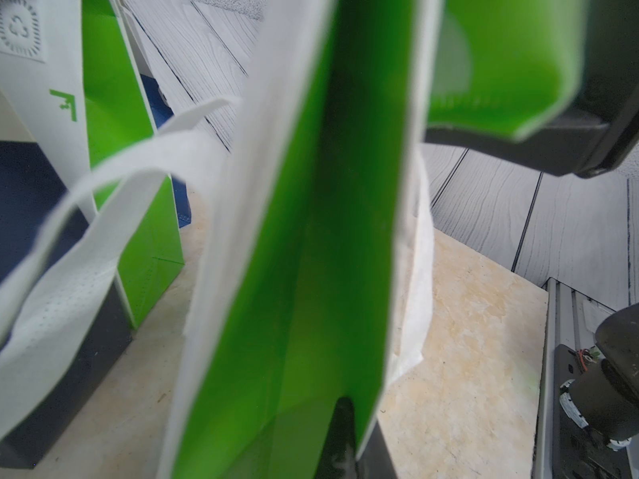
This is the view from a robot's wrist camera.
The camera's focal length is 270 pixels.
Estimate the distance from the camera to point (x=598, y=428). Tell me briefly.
Looks like 25.0 cm.

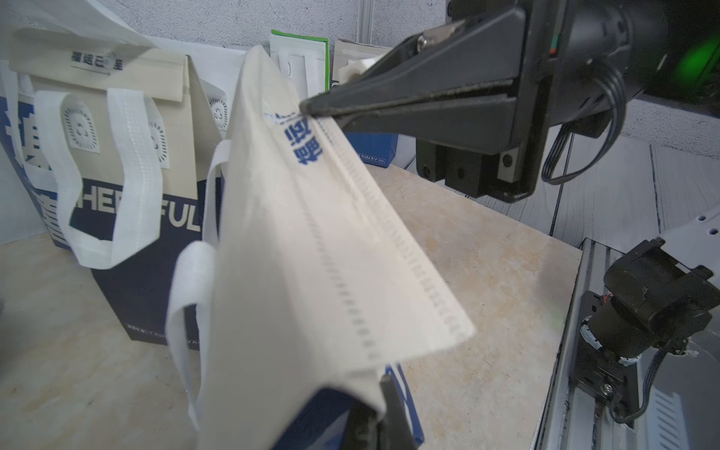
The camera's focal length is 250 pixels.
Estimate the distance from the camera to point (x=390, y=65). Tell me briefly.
Looks like 11.2 cm.

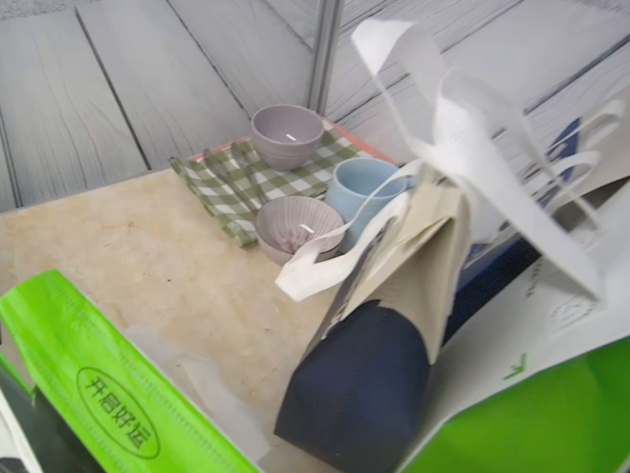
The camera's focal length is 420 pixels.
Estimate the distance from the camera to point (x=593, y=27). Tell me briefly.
Looks like 55.2 cm.

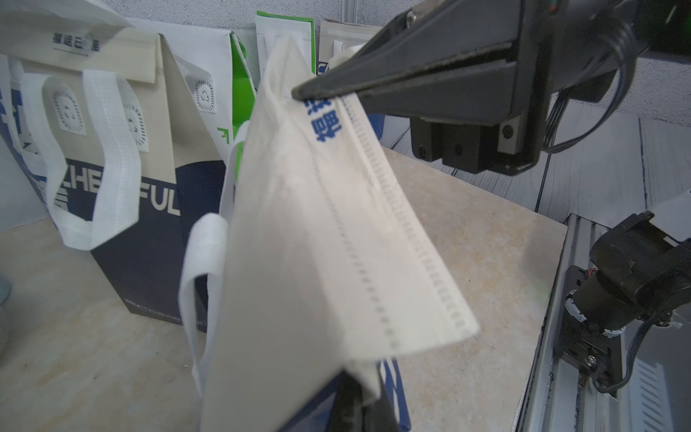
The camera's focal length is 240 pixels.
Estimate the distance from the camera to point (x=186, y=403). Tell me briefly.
Looks like 23.2 cm.

